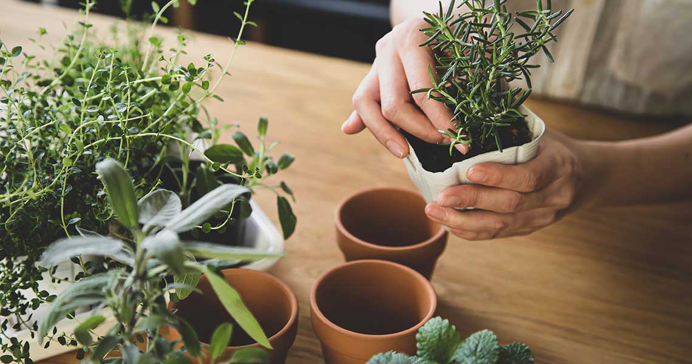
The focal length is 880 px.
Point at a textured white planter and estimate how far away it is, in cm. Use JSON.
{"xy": [460, 168], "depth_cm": 61.0}
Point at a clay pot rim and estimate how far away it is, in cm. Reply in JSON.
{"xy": [283, 289], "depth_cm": 59.7}
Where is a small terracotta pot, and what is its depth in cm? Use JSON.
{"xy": [389, 229], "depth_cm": 71.0}
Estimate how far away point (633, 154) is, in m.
0.789
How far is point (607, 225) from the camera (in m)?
0.782
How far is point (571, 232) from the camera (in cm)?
76.8
